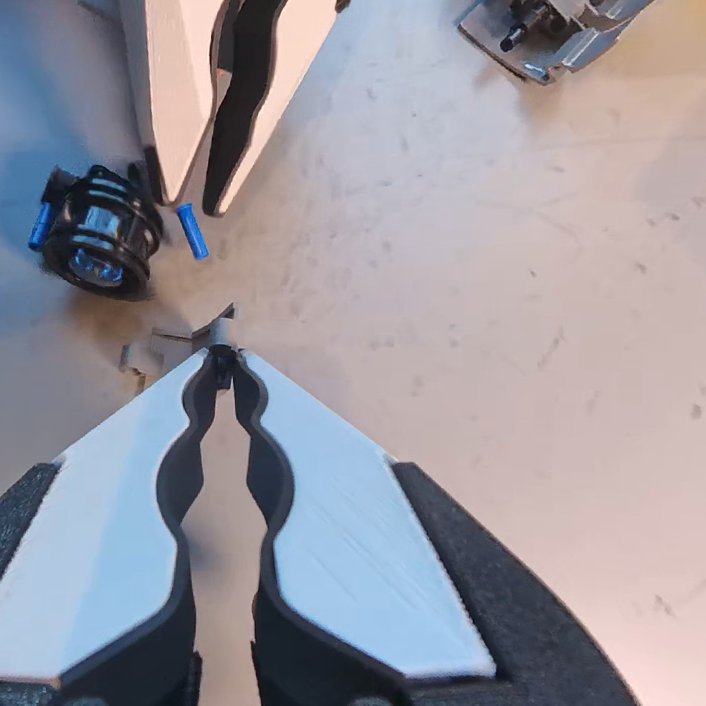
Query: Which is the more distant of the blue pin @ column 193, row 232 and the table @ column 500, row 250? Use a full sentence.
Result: Looking at the blue pin @ column 193, row 232 and the table @ column 500, row 250, the one further back is the table.
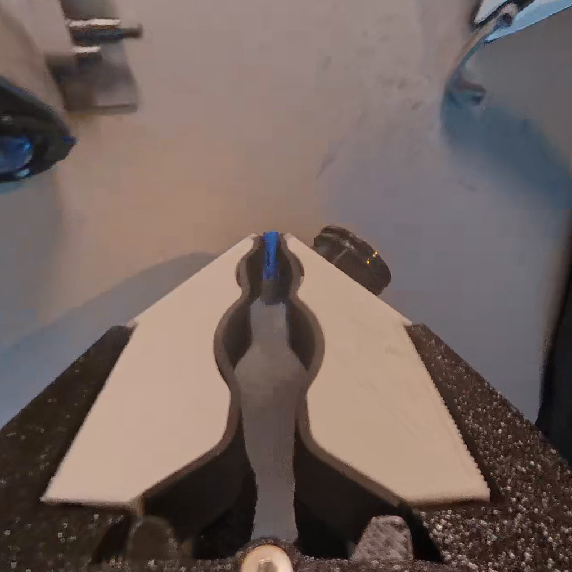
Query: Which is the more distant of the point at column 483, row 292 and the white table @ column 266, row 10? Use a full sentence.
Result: Looking at the point at column 483, row 292 and the white table @ column 266, row 10, the one further back is the point at column 483, row 292.
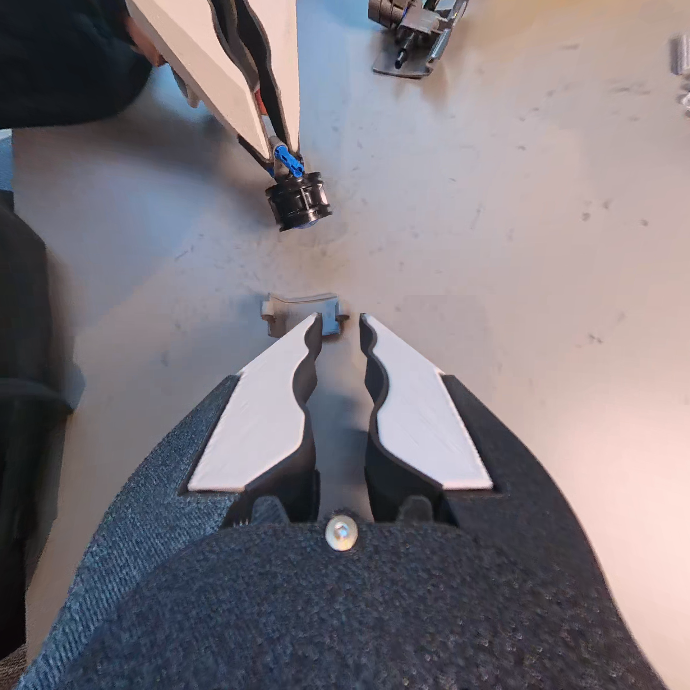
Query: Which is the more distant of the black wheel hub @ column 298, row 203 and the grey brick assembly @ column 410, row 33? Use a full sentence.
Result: Looking at the black wheel hub @ column 298, row 203 and the grey brick assembly @ column 410, row 33, the one further back is the grey brick assembly.
